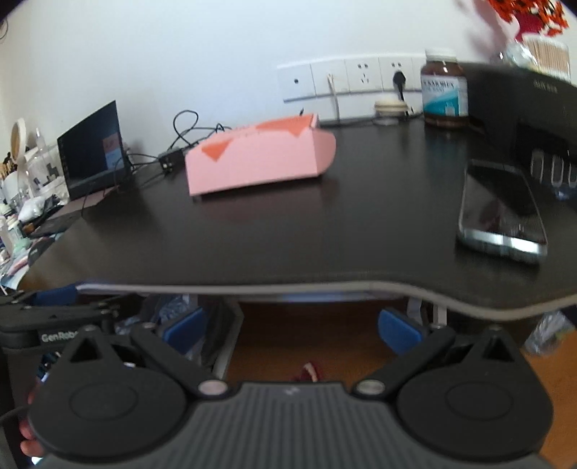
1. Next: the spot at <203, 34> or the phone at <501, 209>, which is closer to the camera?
phone at <501, 209>
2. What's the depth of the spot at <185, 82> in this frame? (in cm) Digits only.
61.3
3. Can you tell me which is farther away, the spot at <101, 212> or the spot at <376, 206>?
spot at <101, 212>
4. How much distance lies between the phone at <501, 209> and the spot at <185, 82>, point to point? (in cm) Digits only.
78.2
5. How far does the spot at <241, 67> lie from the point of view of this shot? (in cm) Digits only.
57.8
